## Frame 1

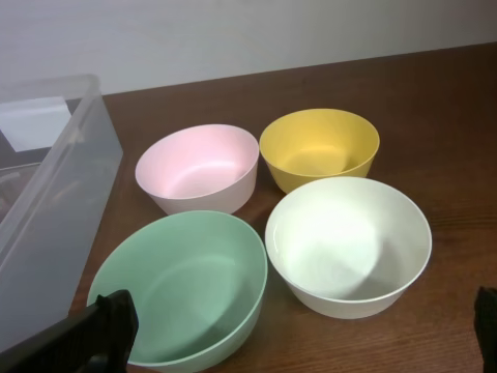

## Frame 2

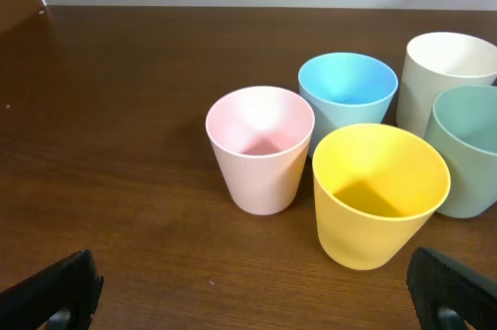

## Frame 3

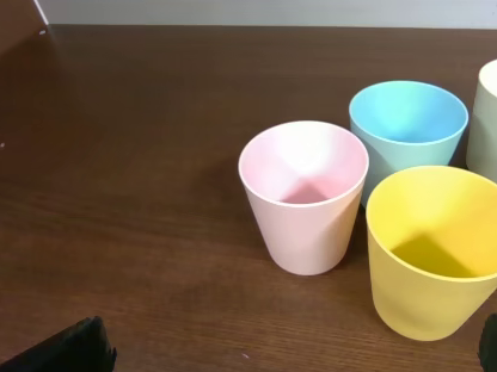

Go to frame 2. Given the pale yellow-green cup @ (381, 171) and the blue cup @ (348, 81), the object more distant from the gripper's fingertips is the blue cup.
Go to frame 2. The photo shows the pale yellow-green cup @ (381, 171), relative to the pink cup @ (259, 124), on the right.
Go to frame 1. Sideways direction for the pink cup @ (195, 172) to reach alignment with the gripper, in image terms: right.
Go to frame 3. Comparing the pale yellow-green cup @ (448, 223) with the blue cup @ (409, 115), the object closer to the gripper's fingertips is the pale yellow-green cup.
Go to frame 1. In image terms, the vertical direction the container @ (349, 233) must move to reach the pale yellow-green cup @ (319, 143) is up.
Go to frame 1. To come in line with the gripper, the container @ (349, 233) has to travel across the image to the left.
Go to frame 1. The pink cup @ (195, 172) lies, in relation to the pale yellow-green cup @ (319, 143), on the left side of it in the image.
